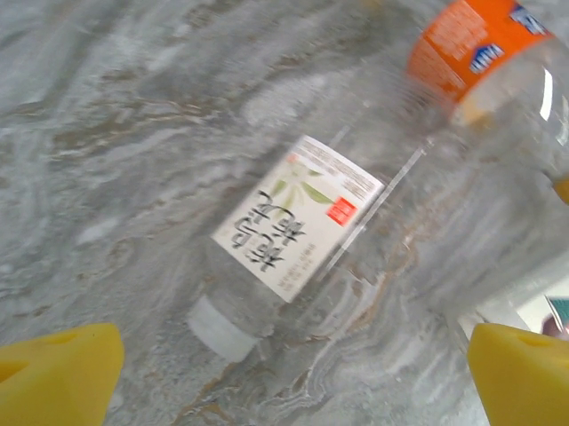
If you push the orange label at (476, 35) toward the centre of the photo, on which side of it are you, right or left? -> Right
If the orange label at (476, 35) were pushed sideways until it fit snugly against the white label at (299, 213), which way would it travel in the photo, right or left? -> Left
